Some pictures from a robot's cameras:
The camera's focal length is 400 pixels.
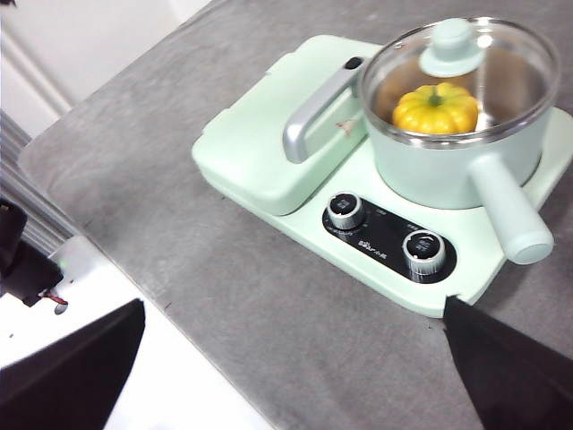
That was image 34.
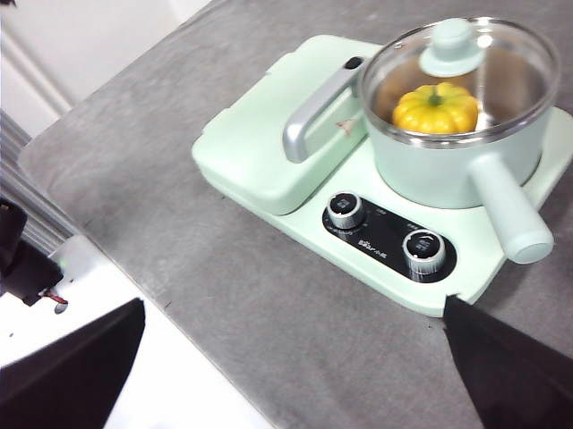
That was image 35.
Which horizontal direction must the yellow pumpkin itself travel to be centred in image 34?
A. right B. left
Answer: B.
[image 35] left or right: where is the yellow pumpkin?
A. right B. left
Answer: A.
